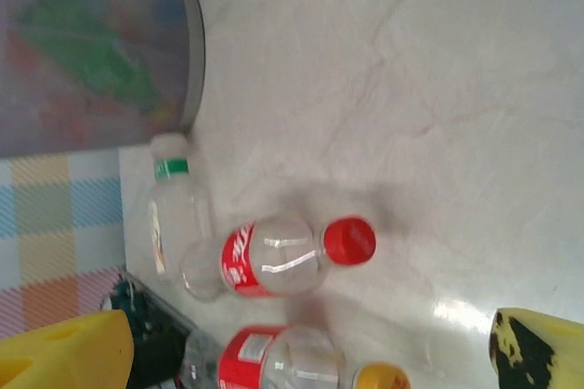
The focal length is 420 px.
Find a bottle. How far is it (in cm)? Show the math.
Position in the image: (273, 256)
Endpoints: (273, 215), (283, 295)
Apparent size = √((283 - 273)² + (295 - 215)²) = 81 px
True size ≈ 5.6 cm
Distance = focal length · true size / apparent size = 420 · 5.6 / 81 = 29.0 cm
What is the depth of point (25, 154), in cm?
41.3
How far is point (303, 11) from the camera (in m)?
0.325
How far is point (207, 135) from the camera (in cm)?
46.9
